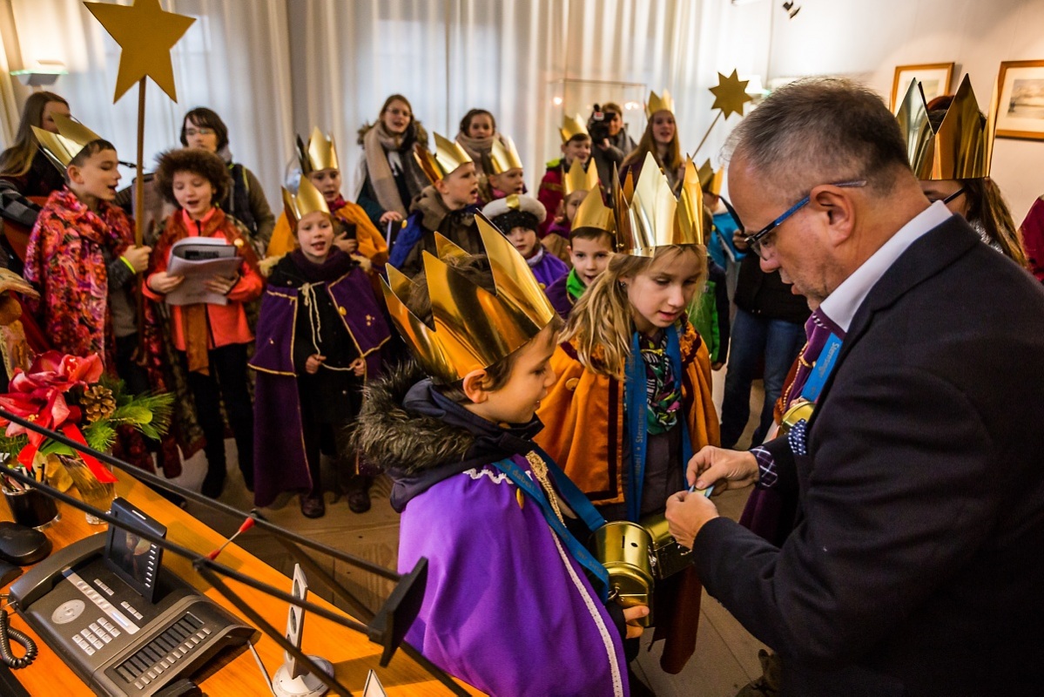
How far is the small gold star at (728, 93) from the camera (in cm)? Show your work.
Edges: (736, 68), (736, 113)
Actual size ≈ 25.9 cm
Apparent size = 113 - 68 = 45 px
Focal length ≈ 670 px
Distance = focal length * actual size / apparent size = 670 * 25.9 / 45 = 385.6 cm
